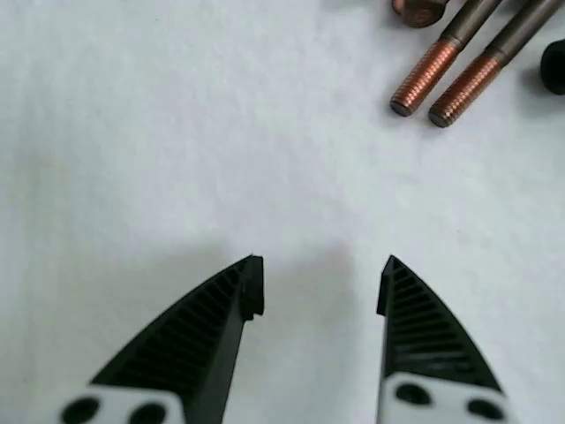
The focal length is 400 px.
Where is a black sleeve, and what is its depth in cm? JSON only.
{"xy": [554, 66], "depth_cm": 13.6}
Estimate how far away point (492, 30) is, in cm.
14.7
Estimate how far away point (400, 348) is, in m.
0.083
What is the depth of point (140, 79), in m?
0.159
